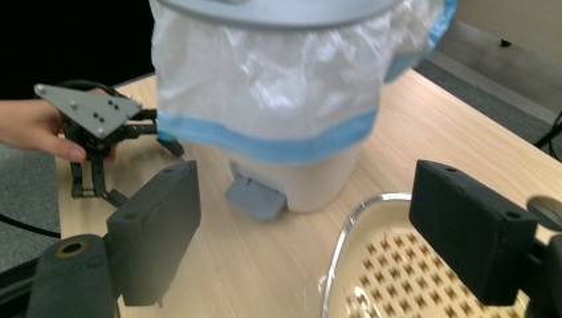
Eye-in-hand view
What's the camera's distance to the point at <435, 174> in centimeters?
The camera sees the point at <435, 174> at a depth of 8.7 cm.
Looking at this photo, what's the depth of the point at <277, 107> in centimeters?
The range from the camera to the point at <277, 107> is 17.2 cm.
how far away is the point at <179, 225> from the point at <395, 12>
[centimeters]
The 3D distance between the point at <395, 12> and the point at <179, 225> comes to 17.3 cm.
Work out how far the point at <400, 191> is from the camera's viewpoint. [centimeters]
The z-distance from the camera to the point at <400, 191> is 36.8 cm.
